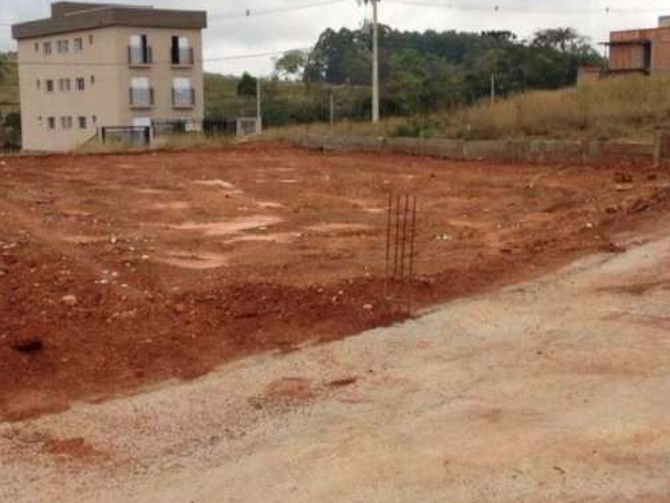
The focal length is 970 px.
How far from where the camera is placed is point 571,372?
5749 millimetres

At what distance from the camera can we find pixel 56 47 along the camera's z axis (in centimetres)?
5484

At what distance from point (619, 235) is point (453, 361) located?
14.2ft

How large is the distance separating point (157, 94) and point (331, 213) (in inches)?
1657

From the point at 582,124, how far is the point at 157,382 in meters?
14.0

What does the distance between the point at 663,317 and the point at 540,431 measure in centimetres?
240

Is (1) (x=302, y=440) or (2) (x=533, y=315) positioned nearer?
(1) (x=302, y=440)

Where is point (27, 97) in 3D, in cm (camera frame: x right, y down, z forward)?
(-1799, -902, 5634)

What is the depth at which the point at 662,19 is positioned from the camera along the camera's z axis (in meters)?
57.5

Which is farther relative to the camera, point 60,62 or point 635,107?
point 60,62

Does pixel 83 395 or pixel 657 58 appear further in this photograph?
pixel 657 58

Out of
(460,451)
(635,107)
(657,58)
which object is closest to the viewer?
(460,451)

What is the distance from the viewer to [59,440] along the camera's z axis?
16.7 ft

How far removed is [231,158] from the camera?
20.3 m

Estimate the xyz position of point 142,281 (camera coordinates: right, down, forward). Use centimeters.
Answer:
(-160, 24, 801)

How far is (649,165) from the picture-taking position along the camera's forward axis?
15.1m

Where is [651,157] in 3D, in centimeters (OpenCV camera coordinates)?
(501, -148, 1547)

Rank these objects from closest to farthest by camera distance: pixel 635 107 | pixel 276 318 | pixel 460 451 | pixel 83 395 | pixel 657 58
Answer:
1. pixel 460 451
2. pixel 83 395
3. pixel 276 318
4. pixel 635 107
5. pixel 657 58

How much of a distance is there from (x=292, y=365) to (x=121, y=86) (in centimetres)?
4707

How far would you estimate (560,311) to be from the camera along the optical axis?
7.17 meters

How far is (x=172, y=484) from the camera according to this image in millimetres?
4496

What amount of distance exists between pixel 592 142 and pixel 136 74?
39221 mm

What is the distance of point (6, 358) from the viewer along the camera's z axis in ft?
19.9
